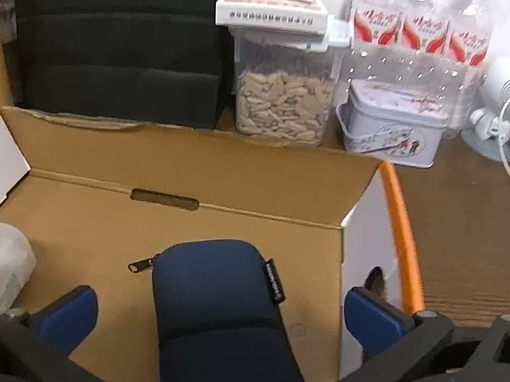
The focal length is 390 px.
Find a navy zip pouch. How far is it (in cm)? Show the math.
Pixel: (222, 312)
Edge pixels: (157, 329), (283, 319)
Apparent span = √((283 - 157)² + (329 - 319)²) = 126 px
True span ≈ 6.8 cm
Distance = focal length × true span / apparent span = 390 × 6.8 / 126 = 21.0 cm
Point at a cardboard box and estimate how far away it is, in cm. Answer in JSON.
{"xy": [180, 157], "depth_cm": 28.9}
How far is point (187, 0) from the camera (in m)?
0.344
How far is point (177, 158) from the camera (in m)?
0.290
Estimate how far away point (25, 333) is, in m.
0.077
